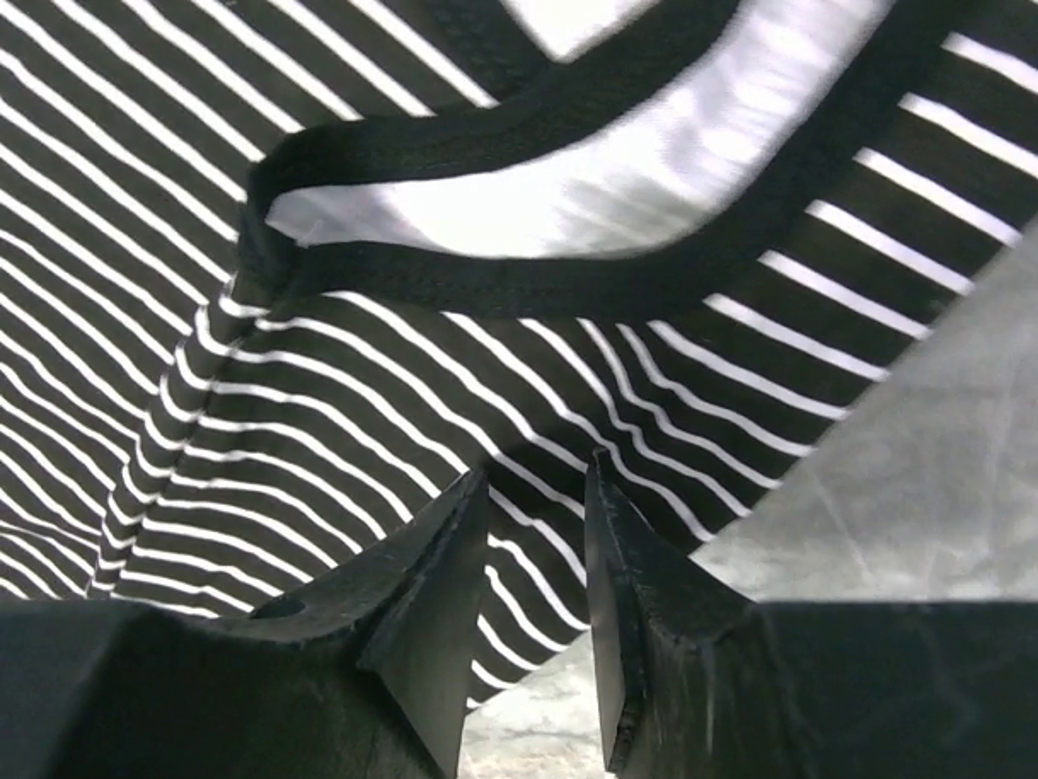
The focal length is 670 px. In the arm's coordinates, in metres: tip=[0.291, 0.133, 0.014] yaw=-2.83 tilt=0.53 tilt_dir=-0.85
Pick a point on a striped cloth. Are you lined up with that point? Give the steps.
Striped cloth: pixel (213, 435)
Going straight down, the gripper lands at: (541, 477)
Offset right in the image ≈ -0.084 m
Offset up in the image ≈ 0.004 m
Image right, in the arm's axes = (cos(yaw), sin(yaw)) = (cos(-2.83), sin(-2.83)) = (-0.952, -0.307)
Image up, in the arm's axes = (-sin(yaw), cos(yaw)) = (0.307, -0.952)
Move = offset right × image right + offset up × image up = -0.084 × (-0.952, -0.307) + 0.004 × (0.307, -0.952) = (0.081, 0.022) m
Target = tip + move = (0.291, 0.133) + (0.081, 0.022) = (0.372, 0.155) m
Distance to move = √(0.081² + 0.022²) = 0.084 m
Lined up (within 0.02 m)? 0.084 ≥ 0.02, so no
